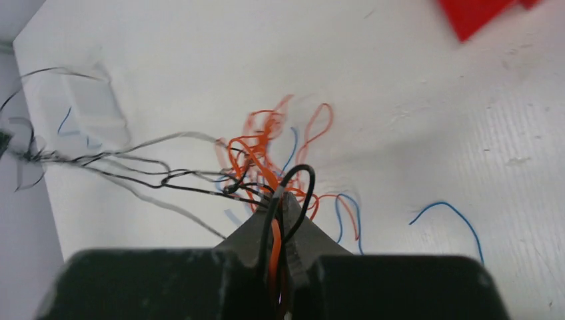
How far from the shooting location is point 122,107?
0.522 meters

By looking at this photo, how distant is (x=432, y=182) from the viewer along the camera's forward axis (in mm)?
287

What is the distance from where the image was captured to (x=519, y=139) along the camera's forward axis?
0.251 meters

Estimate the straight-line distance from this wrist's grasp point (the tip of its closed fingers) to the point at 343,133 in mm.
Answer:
198

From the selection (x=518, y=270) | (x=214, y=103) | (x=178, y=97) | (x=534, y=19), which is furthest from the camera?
(x=178, y=97)

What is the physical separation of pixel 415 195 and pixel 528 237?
0.098m

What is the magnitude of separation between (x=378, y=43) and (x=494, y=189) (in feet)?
0.596

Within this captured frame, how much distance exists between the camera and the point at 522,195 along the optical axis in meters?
0.253

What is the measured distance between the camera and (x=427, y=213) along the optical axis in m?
0.292

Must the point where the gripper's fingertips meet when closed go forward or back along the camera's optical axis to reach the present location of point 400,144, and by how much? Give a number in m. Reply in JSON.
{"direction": "forward", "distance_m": 0.149}

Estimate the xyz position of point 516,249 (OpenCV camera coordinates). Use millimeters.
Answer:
(212, 79, 258)

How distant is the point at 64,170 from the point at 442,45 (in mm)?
769

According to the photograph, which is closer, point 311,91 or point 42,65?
point 311,91

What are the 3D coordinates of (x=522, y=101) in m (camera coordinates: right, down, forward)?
(0.208, -0.053, 0.247)

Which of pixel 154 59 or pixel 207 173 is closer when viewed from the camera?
pixel 207 173

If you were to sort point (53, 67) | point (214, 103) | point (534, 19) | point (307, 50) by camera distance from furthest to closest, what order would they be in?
point (53, 67), point (214, 103), point (307, 50), point (534, 19)

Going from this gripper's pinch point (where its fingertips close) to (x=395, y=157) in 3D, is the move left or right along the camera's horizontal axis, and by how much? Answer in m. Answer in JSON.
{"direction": "right", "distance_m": 0.120}

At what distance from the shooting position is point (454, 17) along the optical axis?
258 millimetres

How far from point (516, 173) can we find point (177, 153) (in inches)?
17.02

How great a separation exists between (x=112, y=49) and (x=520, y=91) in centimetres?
60.6

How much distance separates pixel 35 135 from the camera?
2.320ft

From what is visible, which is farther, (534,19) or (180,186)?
(180,186)

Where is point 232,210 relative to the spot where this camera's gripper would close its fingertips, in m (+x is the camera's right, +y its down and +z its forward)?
(-0.072, 0.051, 0.268)

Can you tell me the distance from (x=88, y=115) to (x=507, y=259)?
584 mm

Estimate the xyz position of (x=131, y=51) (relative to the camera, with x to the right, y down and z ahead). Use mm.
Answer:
(-263, -193, 496)

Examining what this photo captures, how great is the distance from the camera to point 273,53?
361 millimetres

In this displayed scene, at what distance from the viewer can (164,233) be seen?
1.633 feet
